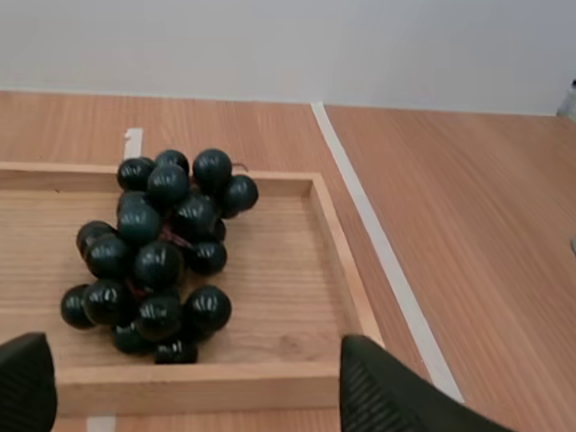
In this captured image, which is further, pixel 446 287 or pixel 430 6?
pixel 430 6

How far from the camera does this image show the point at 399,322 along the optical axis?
29.2 centimetres

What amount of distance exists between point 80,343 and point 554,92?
19.83 inches

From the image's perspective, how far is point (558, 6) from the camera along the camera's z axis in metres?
0.474

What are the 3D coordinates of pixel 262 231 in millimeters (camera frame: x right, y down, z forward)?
(-17, 10, 323)

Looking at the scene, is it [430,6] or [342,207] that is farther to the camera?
[430,6]

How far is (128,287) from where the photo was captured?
8.75 inches

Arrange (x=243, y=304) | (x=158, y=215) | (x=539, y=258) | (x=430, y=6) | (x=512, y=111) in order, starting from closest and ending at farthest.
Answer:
(x=158, y=215)
(x=243, y=304)
(x=539, y=258)
(x=430, y=6)
(x=512, y=111)

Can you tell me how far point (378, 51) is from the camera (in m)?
0.472

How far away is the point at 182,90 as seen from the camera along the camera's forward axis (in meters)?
0.463

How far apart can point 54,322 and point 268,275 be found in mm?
115

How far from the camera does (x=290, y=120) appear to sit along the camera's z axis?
1.516 feet

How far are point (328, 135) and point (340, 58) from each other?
0.076 meters

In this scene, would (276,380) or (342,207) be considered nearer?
(276,380)

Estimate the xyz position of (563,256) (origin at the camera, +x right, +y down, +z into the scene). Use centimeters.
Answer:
(18.7, 2.8, 36.2)

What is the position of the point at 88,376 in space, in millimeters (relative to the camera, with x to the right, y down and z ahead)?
(-83, 67, 208)

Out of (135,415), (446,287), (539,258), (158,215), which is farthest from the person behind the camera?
(539,258)

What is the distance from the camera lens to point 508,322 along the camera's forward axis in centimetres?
30.6

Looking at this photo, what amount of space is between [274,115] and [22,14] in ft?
0.732

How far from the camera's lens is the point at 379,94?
50.0cm

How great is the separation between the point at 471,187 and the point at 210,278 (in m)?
0.244

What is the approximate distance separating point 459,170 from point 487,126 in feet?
0.337

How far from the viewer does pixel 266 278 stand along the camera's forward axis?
11.47 inches
